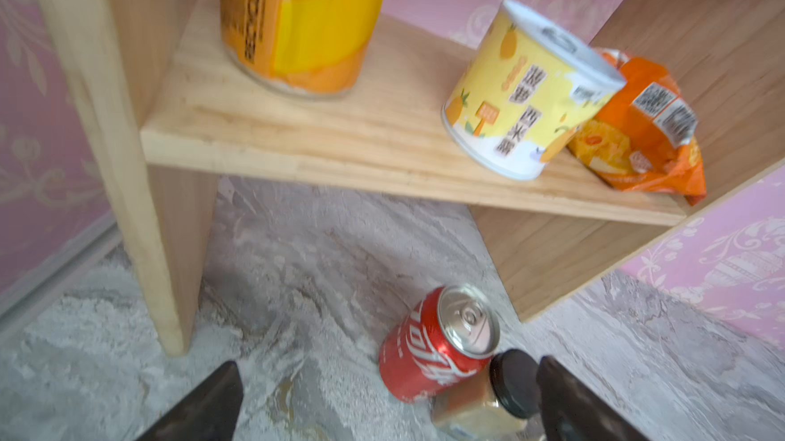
Which direction, left or right, aligns the end effector with the small jar at (486,406)? -> For the small jar at (486,406), it's right.
how much further forward from the fingertips to the small jar at (486,406)
(in centimetres) -> About 7.2 centimeters, forward only.
Tell me how the hand must move, in its own frame, to be at the orange snack bag at (635,145). (in centimetres) -> Travel 16.4 centimeters to the right, 3.0 centimeters up and 13.2 centimeters forward.
Up or down from the gripper's aim in the wrist cam: how far to the small jar at (486,406) (centimetres)? -> Approximately 13.8 centimeters down.
